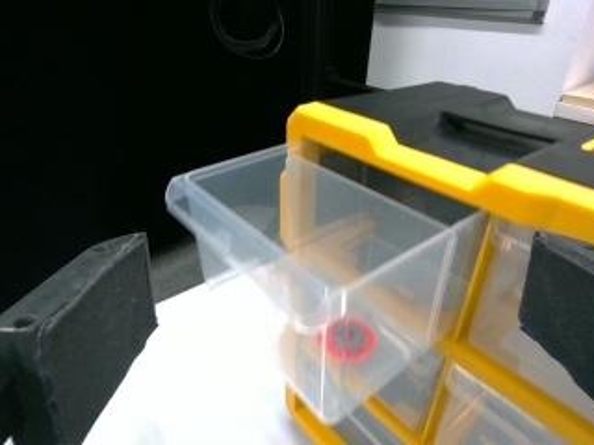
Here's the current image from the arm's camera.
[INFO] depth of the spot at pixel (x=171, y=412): 16.2 inches
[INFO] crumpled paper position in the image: can't see any crumpled paper
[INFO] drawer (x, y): (x=318, y=251)
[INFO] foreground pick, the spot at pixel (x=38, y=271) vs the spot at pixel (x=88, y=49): the spot at pixel (x=88, y=49)
